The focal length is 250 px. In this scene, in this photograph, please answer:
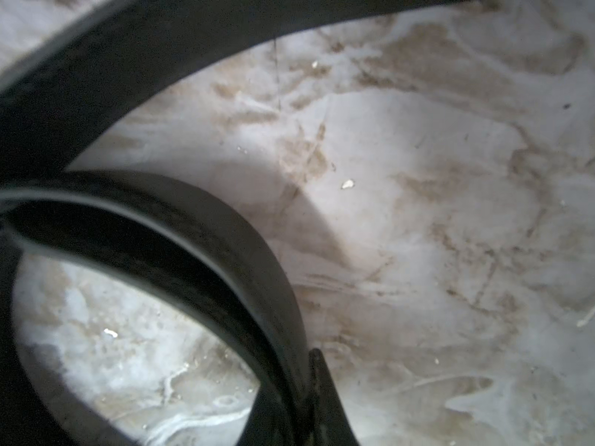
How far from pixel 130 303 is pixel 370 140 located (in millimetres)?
100

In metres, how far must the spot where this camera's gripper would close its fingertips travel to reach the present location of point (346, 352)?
0.019

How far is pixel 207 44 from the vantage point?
7.3cm

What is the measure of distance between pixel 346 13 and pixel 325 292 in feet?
0.277

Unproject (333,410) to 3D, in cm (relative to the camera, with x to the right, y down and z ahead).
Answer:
(0.9, 4.6, 6.6)

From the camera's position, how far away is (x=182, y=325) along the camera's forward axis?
0.092 metres

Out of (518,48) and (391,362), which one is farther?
(391,362)

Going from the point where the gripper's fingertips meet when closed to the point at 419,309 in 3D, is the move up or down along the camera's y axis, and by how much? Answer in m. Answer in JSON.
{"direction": "up", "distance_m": 0.019}

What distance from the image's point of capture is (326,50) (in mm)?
77

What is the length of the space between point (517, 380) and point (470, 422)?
0.085ft

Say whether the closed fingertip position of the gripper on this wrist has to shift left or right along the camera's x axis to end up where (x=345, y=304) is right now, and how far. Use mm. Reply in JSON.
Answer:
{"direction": "right", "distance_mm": 17}

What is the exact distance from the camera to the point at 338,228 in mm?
88

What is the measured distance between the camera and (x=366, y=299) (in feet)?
0.308

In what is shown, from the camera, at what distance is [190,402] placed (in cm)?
9.9

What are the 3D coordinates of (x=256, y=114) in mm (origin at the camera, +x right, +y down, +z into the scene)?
(-13, -32, 79)

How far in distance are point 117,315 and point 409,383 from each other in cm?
11.5

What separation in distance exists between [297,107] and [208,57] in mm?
30

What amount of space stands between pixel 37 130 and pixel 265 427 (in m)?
0.097

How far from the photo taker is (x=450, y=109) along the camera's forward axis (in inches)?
3.21

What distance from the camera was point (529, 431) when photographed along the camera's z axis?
110mm

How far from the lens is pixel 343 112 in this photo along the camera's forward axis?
0.264 feet

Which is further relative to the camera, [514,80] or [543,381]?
[543,381]

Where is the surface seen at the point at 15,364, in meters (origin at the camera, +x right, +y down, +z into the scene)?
(-0.104, 0.048, 0.092)

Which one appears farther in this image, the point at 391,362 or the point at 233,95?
the point at 391,362

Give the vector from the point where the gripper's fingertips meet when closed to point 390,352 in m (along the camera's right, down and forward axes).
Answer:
(0.036, -0.003, 0.003)
